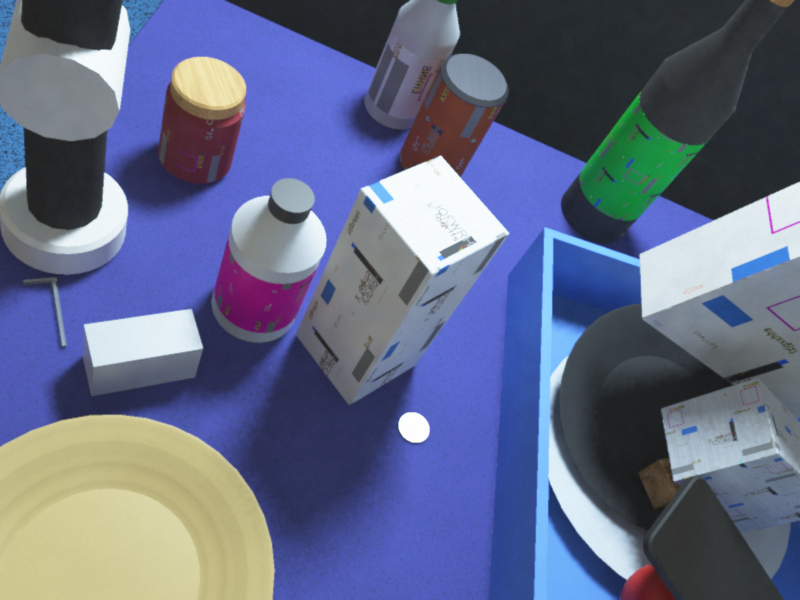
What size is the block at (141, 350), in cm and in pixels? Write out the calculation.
True span ≈ 7.8 cm
Edge pixels: (84, 361), (199, 340)
Span in the image = sqrt((199 - 84)^2 + (361 - 340)^2) = 117 px
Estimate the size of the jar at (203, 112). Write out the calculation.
True span ≈ 10.6 cm
Edge pixels: (193, 182), (211, 58)
Span in the image = sqrt((211 - 193)^2 + (182 - 58)^2) = 125 px
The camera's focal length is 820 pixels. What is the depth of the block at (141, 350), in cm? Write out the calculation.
Depth = focal length * true span / span in the image = 820 * 7.8 / 117 = 54.7 cm
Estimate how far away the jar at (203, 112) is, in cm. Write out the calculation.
Depth = focal length * true span / span in the image = 820 * 10.6 / 125 = 69.5 cm
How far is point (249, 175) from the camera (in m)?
0.745
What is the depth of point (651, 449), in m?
0.701
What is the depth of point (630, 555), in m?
0.642
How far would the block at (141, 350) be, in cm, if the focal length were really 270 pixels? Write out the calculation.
Depth = focal length * true span / span in the image = 270 * 7.8 / 117 = 18.0 cm
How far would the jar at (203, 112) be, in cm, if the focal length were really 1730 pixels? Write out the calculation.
Depth = focal length * true span / span in the image = 1730 * 10.6 / 125 = 146.7 cm
